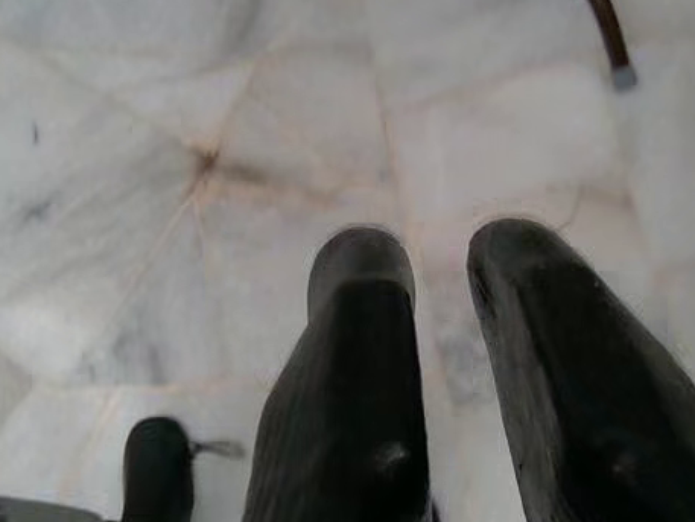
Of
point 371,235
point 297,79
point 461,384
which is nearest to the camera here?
point 371,235

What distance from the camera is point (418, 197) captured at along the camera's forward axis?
703 mm

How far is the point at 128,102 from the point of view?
771 mm

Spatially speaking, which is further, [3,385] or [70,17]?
[70,17]

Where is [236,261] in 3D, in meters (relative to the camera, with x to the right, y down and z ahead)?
(-0.126, 0.000, 0.705)

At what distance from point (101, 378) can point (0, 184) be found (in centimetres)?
27.8

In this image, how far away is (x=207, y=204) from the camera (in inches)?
28.53

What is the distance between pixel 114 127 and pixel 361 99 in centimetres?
30.6

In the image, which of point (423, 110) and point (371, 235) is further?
point (423, 110)

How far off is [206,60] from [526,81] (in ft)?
1.31

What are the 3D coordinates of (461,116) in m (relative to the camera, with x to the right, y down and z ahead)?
(0.136, -0.172, 0.721)

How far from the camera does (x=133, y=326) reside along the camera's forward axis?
0.70 m

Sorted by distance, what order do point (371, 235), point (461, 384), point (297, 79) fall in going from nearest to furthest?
point (371, 235), point (461, 384), point (297, 79)

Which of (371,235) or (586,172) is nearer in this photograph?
(371,235)

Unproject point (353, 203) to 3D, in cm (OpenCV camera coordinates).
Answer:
(0.8, -6.7, 70.9)

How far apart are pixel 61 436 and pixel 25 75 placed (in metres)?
0.46

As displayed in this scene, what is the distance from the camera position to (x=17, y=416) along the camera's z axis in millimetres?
697

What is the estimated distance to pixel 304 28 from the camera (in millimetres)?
769

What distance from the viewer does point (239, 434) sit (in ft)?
2.19

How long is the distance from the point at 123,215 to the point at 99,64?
214mm

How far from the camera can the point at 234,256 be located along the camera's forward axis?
706 millimetres

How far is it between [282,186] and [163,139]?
162 mm

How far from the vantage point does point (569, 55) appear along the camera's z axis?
73.2 centimetres
